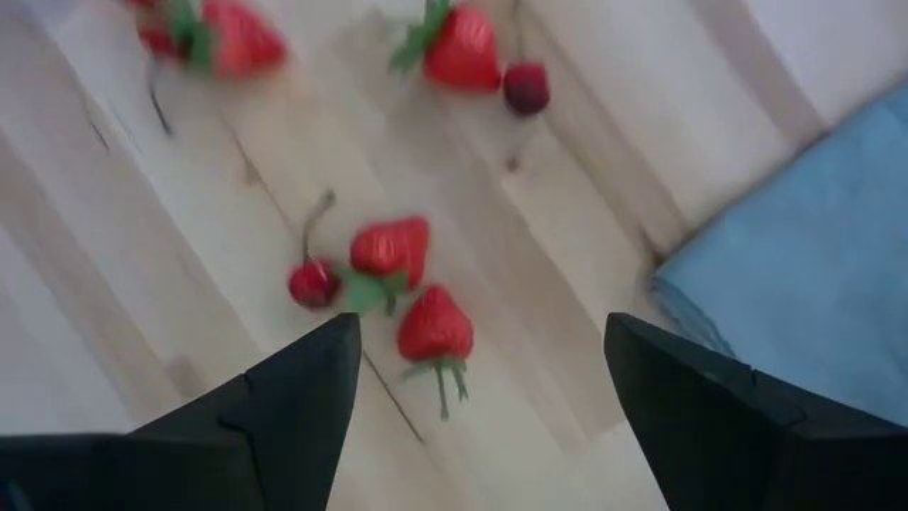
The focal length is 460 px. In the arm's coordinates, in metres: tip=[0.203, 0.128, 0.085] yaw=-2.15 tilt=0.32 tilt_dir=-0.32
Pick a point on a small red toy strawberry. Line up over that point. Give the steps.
Small red toy strawberry: at (436, 327)
Spot straight below the gripper: (493, 284)
Error right in the picture ≈ -0.023 m
Error up in the picture ≈ -0.014 m
Picture right, in the arm's axes = (cos(yaw), sin(yaw)) = (cos(-2.15), sin(-2.15)) = (-0.547, -0.837)
Picture up, in the arm's axes = (-sin(yaw), cos(yaw)) = (0.837, -0.547)
Move = error right × picture right + error up × picture up = -0.023 × (-0.547, -0.837) + (-0.014) × (0.837, -0.547) = (0.001, 0.027) m
New position = tip + move = (0.203, 0.128) + (0.001, 0.027) = (0.204, 0.155) m
Length of the move = √(0.001² + 0.027²) = 0.027 m
Lined up before the move (within 0.02 m)? 0.027 ≥ 0.02, so no
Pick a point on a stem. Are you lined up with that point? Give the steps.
Stem: at (327, 200)
Spot straight below the gripper: (493, 284)
Error right in the picture ≈ -0.075 m
Error up in the picture ≈ 0.037 m
Picture right, in the arm's axes = (cos(yaw), sin(yaw)) = (cos(-2.15), sin(-2.15)) = (-0.547, -0.837)
Picture up, in the arm's axes = (-sin(yaw), cos(yaw)) = (0.837, -0.547)
Move = error right × picture right + error up × picture up = -0.075 × (-0.547, -0.837) + 0.037 × (0.837, -0.547) = (0.072, 0.043) m
New position = tip + move = (0.203, 0.128) + (0.072, 0.043) = (0.275, 0.171) m
Length of the move = √(0.072² + 0.043²) = 0.084 m
Lined up (within 0.02 m)? 0.084 ≥ 0.02, so no
